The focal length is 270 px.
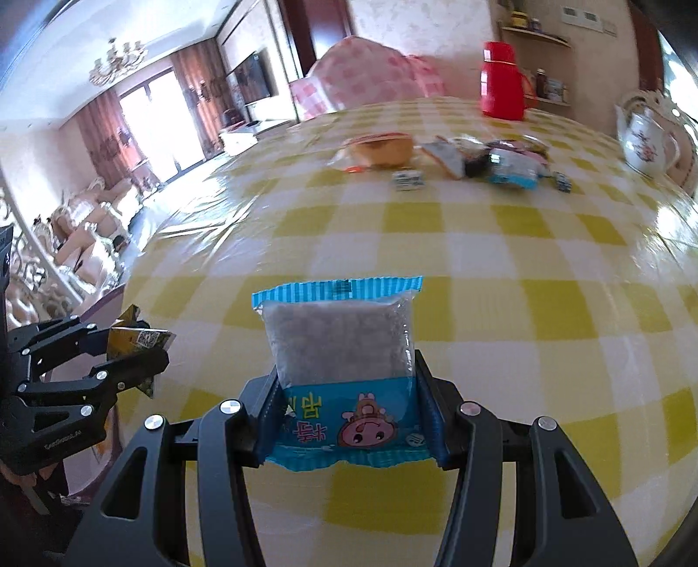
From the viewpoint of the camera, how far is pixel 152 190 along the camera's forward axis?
364.6 cm

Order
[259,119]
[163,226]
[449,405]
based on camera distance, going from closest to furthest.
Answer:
[449,405] → [163,226] → [259,119]

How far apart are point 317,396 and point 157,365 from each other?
11.5 centimetres

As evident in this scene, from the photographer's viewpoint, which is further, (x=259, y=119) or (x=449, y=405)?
(x=259, y=119)

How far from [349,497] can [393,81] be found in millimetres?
1454

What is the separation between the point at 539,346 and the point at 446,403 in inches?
4.10

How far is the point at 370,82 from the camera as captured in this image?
1003mm

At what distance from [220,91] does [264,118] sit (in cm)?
160.2

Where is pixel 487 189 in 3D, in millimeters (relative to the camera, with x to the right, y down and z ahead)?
(160, -119, 271)

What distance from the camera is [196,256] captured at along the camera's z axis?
0.277m

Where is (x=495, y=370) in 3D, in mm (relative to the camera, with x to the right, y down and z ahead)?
(84, 47, 134)

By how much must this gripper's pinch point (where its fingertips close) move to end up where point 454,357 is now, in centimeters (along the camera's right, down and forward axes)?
(6.0, 0.3, 1.7)

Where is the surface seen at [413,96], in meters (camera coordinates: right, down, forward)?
(0.308, -0.950, 1.043)

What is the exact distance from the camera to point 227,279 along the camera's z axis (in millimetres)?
235

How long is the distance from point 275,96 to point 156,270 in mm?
3363

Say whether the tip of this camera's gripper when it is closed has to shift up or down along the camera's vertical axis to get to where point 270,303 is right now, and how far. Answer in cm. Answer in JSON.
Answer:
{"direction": "up", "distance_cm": 3.1}

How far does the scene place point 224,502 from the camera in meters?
0.039

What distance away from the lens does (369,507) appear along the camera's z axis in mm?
97

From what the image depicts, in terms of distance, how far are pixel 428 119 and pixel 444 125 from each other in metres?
0.087

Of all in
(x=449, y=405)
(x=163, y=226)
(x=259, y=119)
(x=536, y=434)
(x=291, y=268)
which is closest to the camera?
(x=536, y=434)

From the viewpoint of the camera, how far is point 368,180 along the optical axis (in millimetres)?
323

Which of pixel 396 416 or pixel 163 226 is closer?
pixel 396 416

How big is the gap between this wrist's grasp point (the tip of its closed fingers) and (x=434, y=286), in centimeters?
9.0

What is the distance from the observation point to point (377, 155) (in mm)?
324

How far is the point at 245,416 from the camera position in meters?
0.073

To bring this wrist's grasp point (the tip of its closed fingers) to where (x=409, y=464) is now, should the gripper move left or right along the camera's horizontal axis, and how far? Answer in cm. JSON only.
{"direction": "right", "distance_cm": 2.8}
